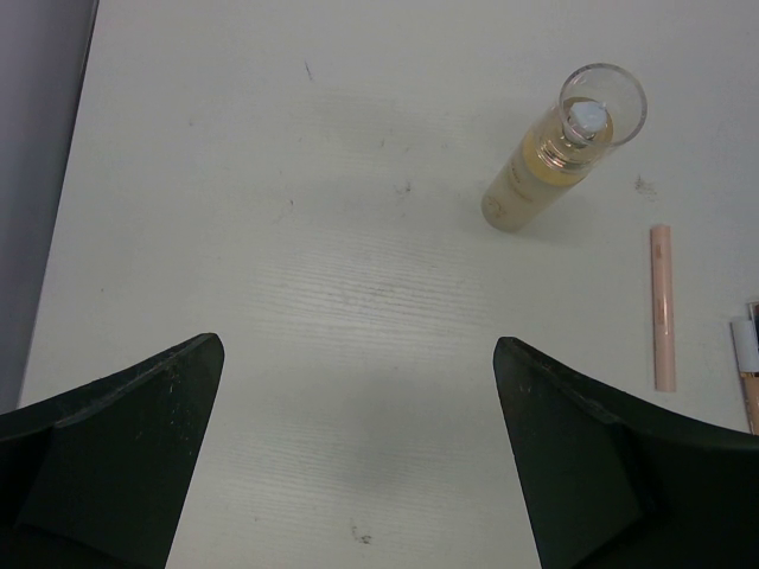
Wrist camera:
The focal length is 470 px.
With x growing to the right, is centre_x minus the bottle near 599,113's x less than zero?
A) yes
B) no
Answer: A
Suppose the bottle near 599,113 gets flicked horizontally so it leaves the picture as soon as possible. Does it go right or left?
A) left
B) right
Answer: B
